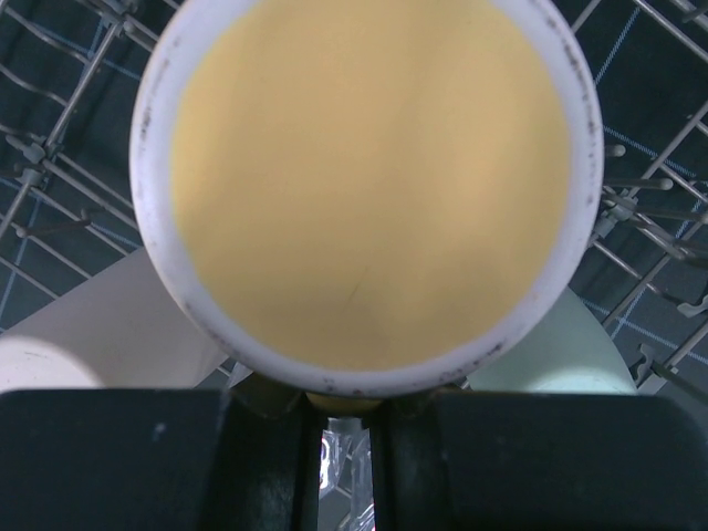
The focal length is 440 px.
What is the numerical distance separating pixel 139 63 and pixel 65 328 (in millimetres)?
212

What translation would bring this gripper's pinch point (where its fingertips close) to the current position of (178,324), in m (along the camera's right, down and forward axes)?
(-0.076, 0.007, 0.044)

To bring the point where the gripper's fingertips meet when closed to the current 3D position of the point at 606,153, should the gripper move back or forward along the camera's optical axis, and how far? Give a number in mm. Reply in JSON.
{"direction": "forward", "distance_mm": 133}

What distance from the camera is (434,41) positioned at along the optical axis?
0.067 meters

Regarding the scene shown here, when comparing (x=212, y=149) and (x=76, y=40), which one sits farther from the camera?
(x=76, y=40)

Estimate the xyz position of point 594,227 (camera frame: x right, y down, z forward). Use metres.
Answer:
(0.144, -0.024, 0.260)

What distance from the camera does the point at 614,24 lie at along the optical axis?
27.7 centimetres

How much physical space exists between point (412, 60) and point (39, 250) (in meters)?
0.347

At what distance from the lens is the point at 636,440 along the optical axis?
0.108 ft

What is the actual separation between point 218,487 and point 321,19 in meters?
0.066

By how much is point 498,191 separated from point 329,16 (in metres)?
0.039

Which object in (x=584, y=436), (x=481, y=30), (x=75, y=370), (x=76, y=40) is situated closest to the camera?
(x=584, y=436)

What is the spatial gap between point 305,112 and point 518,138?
3.4 centimetres

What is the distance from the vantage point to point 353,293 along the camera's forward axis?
0.073 m

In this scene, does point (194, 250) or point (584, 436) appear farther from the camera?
point (194, 250)

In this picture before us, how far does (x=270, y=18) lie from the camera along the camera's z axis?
6.8 cm

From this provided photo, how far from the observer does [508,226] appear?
0.071m

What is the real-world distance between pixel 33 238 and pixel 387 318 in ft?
1.106

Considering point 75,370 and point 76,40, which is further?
point 76,40

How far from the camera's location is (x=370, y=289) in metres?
0.072

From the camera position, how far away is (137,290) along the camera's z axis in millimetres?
193

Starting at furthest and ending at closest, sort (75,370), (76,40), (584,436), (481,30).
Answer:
1. (76,40)
2. (75,370)
3. (481,30)
4. (584,436)

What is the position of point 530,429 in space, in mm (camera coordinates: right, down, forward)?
(13, 12, 33)

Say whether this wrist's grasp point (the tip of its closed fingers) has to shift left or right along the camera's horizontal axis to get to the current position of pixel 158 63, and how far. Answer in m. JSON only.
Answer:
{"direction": "left", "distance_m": 0.027}

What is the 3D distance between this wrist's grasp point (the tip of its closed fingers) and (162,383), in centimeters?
8.5

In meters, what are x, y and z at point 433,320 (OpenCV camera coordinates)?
(0.013, 0.009, 0.073)

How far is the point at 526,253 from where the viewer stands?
0.234 feet
